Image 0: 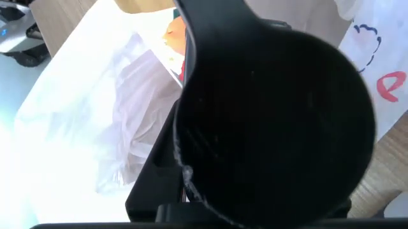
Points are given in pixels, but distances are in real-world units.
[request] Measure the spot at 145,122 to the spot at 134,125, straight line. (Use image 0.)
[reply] Approximately 0.5 inches.
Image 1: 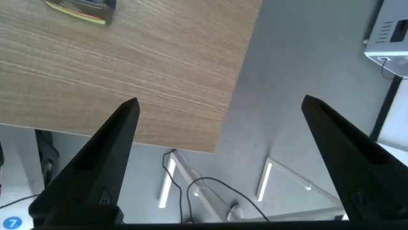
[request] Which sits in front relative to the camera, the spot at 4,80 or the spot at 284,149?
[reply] That's the spot at 4,80.
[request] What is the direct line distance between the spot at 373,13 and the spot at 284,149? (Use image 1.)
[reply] 46.4 inches
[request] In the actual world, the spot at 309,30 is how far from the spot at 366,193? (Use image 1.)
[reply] I get 57.1 inches.
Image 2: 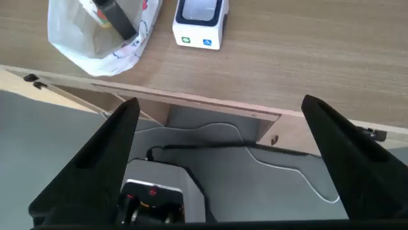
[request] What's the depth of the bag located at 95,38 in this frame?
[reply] Close to 18.8 inches.
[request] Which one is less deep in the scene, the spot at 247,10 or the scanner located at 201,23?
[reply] Going with the scanner located at 201,23.
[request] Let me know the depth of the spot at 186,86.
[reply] Maybe 16.5 inches.
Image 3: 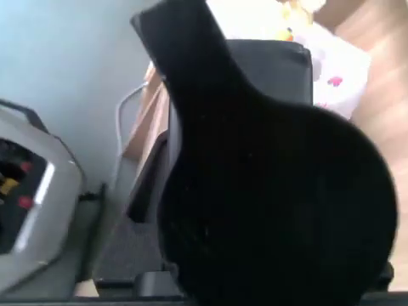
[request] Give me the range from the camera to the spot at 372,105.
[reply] Roughly 26.1 inches.
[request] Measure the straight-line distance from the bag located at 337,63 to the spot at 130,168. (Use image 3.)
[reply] Looks like 32.8 inches.
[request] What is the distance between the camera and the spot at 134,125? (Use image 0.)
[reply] It's roughly 8.1 inches from the lens.
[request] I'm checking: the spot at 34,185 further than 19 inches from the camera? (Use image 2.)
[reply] Yes
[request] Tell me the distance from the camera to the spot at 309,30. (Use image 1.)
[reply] Depth: 50.4 inches.
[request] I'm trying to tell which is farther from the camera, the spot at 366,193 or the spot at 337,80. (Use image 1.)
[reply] The spot at 337,80, by depth.
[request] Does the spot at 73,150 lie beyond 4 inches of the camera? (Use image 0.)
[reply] Yes
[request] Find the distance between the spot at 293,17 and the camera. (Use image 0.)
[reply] About 8.6 inches from the camera.
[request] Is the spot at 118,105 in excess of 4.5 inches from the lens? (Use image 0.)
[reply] Yes
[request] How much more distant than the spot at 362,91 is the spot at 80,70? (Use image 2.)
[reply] 3.4 inches farther.
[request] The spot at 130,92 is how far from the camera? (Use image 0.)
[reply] Depth: 7.9 inches.
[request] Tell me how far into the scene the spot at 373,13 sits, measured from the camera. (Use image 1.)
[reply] Maybe 58.9 inches.
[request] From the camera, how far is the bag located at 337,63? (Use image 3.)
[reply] About 21.9 inches.
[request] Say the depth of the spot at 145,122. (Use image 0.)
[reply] Looks like 8.4 inches.
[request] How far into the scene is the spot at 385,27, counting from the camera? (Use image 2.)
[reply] 15.9 inches.
